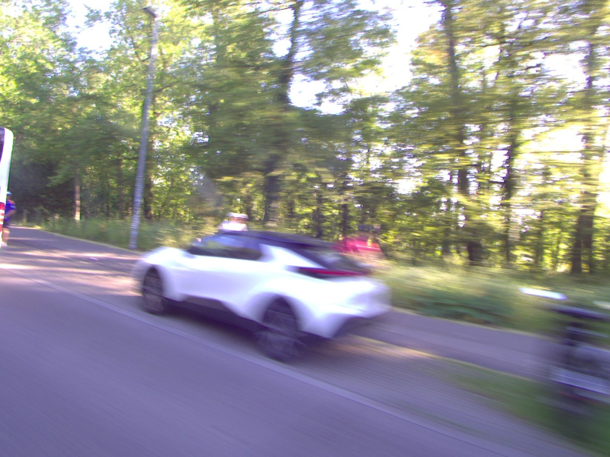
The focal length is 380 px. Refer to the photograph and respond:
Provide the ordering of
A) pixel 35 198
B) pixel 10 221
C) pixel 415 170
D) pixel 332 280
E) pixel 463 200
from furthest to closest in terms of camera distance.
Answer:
pixel 35 198 → pixel 463 200 → pixel 415 170 → pixel 10 221 → pixel 332 280

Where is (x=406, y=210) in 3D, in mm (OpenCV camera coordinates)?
(6067, -1055, 22874)

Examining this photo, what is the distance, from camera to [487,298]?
821 cm

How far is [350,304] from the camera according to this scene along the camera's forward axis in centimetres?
461

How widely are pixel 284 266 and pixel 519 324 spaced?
18.7 ft

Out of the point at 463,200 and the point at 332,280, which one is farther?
the point at 463,200

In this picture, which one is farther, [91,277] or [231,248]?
[91,277]

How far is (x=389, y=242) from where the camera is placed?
2886cm

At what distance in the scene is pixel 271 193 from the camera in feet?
42.1

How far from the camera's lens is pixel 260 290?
16.2 ft

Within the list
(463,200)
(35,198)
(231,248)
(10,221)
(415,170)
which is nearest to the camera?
(231,248)

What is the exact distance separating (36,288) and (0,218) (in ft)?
4.60

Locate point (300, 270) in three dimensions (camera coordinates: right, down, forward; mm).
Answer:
(-52, 512, 4742)

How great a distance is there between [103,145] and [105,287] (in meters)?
11.7

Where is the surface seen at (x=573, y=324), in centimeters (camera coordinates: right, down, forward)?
(312, 108, 446)

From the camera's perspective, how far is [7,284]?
7.00 m

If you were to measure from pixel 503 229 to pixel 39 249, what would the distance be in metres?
17.5

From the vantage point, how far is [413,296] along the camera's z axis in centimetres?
879

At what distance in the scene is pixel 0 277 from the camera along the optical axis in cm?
757

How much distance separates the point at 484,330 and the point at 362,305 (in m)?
4.05

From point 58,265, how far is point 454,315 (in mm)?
10149

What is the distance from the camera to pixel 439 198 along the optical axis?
19929mm
